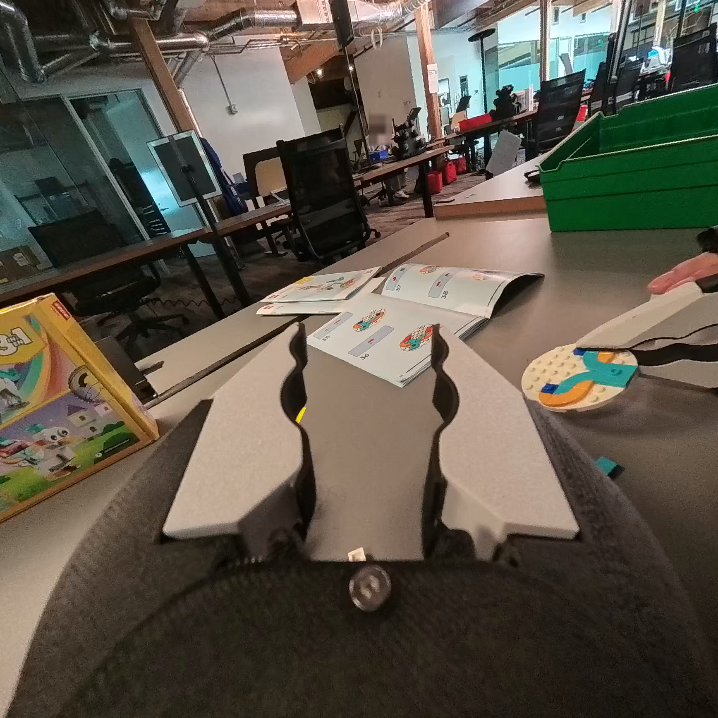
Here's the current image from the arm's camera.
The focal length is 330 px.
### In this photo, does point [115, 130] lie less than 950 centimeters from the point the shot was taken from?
yes

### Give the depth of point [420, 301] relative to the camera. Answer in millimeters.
The distance between the lens and point [420, 301] is 407 millimeters.

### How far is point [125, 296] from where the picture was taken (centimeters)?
In this image, the depth of point [125, 296] is roughly 248.4 centimeters.

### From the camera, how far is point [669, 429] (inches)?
Seen from the camera, point [669, 429] lies at a depth of 7.1 inches.

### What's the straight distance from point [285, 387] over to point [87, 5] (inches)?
The 3D distance between point [285, 387] and point [87, 5] comes to 234.8 inches.

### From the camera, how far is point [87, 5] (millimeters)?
Measured from the camera, point [87, 5] is 3720 millimeters away.

